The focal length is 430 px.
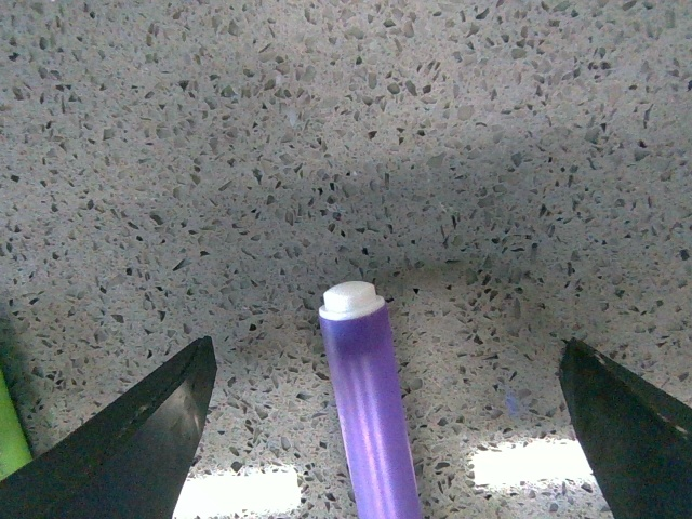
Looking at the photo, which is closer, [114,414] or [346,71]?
[114,414]

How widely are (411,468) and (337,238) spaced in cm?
5.8

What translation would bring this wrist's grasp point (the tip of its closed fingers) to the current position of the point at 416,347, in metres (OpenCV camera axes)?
(0.009, -0.001, 0.005)

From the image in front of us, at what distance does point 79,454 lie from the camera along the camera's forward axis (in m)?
0.063

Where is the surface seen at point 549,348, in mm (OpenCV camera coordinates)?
(49, 20, 104)

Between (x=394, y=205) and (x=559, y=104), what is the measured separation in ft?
0.144

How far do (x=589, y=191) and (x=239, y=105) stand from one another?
0.084 m

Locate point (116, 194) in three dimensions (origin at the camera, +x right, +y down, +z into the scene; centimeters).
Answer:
(-5.6, -1.8, 10.5)

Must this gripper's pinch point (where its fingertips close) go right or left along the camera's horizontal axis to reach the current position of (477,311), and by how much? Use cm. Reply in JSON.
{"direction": "right", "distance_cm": 2.3}

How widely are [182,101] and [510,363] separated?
0.332 ft

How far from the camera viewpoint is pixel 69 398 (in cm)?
11.3

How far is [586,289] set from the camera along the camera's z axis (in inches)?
4.02

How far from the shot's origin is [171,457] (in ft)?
0.265

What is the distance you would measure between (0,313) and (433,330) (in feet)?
0.365

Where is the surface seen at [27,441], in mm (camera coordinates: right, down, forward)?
(-85, 47, 115)

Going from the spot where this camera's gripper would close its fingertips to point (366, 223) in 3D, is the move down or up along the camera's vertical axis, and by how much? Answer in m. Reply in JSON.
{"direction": "up", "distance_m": 0.032}

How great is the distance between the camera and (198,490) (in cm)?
11.4

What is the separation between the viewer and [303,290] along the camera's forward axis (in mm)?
106

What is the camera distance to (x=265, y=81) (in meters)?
0.100

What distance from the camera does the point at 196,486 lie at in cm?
11.4

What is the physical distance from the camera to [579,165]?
0.325ft

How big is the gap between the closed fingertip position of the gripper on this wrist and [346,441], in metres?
0.022

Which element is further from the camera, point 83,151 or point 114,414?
point 83,151

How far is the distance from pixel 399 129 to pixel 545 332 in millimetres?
60

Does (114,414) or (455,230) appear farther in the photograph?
(455,230)
